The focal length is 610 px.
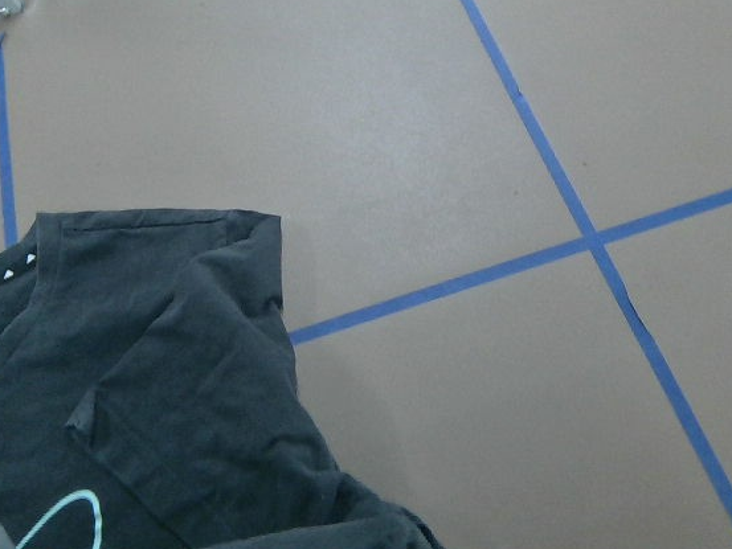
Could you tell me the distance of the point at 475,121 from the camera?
18.24 inches

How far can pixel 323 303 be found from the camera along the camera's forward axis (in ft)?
1.360

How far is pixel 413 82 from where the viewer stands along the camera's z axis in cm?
48.2

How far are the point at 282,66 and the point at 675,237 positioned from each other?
0.322m

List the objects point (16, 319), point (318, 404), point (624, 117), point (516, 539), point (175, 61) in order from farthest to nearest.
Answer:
point (175, 61), point (624, 117), point (16, 319), point (318, 404), point (516, 539)

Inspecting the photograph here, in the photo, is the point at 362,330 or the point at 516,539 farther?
the point at 362,330

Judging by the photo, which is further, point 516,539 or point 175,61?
point 175,61

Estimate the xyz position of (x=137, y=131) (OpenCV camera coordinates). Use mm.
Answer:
(-183, -115, 483)

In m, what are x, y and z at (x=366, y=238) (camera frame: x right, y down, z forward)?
(0.000, -0.025, 0.431)

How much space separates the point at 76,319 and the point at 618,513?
0.364 m

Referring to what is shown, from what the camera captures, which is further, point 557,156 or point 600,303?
point 557,156

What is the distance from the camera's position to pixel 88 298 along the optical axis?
42.4cm

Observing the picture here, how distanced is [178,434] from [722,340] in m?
0.342

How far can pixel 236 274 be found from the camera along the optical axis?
399 mm

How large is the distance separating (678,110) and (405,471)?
12.81 inches

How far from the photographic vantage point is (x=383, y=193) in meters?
0.444

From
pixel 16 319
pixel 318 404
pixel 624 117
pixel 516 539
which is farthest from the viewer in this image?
pixel 624 117

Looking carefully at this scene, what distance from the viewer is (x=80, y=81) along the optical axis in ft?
1.667

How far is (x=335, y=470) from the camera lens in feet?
1.189

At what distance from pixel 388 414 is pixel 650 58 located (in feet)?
1.106

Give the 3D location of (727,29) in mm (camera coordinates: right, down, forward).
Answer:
(279, -190, 480)

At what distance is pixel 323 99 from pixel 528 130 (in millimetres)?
159

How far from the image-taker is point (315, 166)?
458 millimetres
